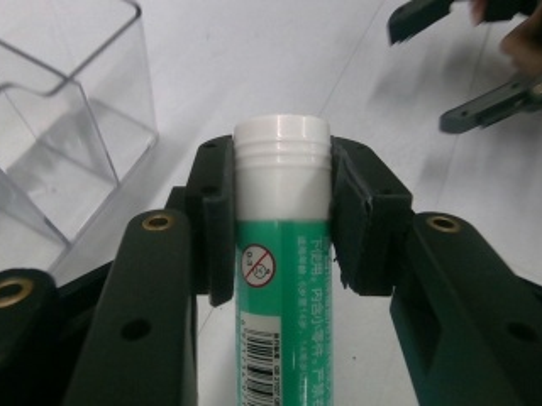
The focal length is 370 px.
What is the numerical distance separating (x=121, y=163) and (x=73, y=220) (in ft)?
0.13

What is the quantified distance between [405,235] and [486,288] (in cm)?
2.0

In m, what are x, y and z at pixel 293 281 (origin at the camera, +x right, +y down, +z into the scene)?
(0.005, 0.018, 0.083)

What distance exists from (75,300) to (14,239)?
0.489 feet

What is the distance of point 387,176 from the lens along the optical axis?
0.08 meters

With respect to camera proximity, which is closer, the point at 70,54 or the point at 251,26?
the point at 70,54

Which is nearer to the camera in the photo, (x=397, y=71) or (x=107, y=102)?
(x=107, y=102)

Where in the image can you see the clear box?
[24,170]

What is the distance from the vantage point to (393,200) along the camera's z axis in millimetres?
74

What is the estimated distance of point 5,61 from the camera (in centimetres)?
20.5

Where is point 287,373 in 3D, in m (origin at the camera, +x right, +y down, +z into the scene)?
(0.003, 0.038, 0.082)

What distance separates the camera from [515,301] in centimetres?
5.7

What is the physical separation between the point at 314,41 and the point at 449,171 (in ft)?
0.46

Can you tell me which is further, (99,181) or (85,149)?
(99,181)

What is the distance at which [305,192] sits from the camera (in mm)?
85

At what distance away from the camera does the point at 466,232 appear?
0.242ft

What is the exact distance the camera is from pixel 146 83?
183mm

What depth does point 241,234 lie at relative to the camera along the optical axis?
88mm
